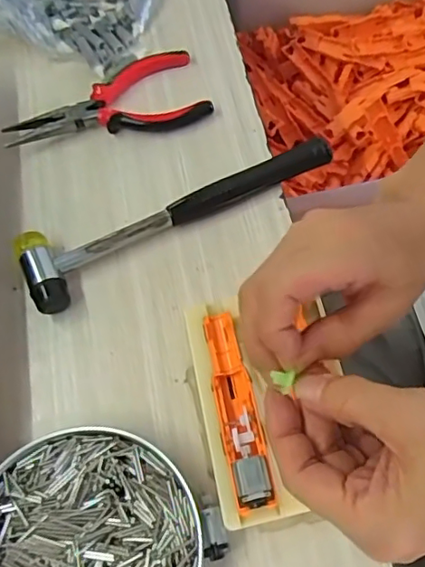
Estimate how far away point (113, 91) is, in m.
0.440
